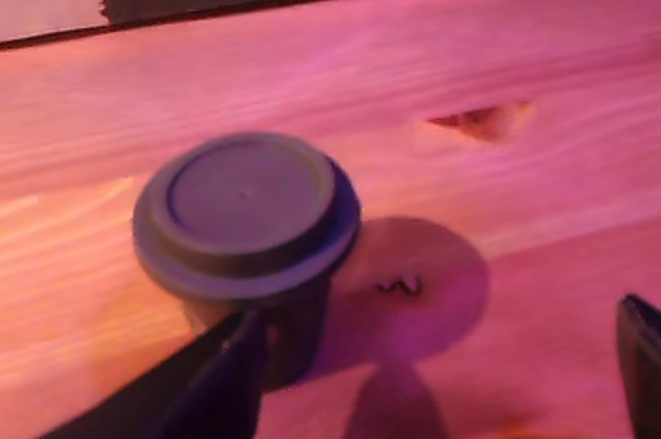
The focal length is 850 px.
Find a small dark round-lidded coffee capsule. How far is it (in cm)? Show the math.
Location: (245, 224)
Edge pixels: (192, 316), (329, 159)
Apparent size = √((329 − 192)² + (316 − 159)²) = 208 px
True size ≈ 3.2 cm
Depth = focal length × true size ÷ apparent size = 850 × 3.2 ÷ 208 = 13.1 cm
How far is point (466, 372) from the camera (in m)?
0.161
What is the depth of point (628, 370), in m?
0.123
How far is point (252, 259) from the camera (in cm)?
12.5
